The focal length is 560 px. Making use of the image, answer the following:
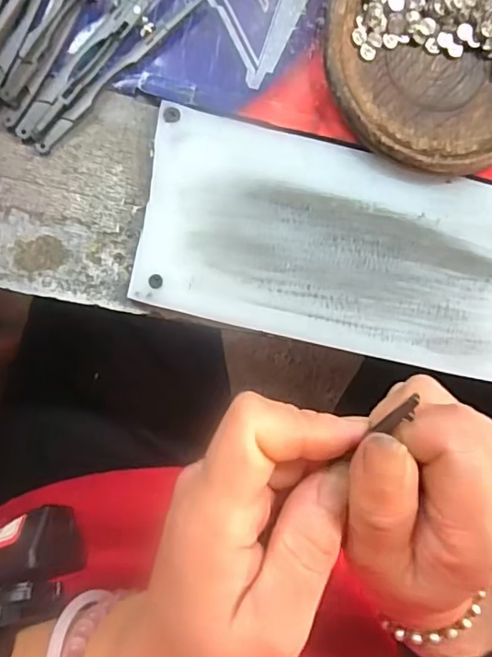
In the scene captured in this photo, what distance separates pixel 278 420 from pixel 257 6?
0.20m

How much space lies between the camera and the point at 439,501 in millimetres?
178

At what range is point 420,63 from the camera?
0.26 meters

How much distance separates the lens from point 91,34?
0.823ft

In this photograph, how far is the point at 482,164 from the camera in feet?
0.82

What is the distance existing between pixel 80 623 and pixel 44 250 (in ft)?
0.52

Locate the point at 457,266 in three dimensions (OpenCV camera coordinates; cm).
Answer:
(10.1, -3.0, 26.1)

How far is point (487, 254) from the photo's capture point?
262 mm

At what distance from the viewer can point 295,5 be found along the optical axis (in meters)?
0.26

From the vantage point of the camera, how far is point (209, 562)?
0.18 m

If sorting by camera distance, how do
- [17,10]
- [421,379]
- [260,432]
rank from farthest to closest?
[17,10], [421,379], [260,432]

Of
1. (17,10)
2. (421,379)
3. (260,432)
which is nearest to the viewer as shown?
(260,432)

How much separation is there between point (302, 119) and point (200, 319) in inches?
4.20

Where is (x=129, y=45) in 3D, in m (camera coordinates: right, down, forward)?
(-0.054, -0.130, 0.250)

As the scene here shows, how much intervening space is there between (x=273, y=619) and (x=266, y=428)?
0.195ft

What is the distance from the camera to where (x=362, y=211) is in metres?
0.26

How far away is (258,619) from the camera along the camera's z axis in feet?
0.59

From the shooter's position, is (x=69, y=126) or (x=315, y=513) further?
(x=69, y=126)

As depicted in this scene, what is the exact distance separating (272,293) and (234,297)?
0.02m

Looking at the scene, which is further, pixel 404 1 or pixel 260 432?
pixel 404 1

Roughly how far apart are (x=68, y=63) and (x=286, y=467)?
200 mm

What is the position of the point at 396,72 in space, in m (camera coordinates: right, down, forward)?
(0.073, -0.124, 0.258)

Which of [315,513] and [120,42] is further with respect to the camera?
[120,42]
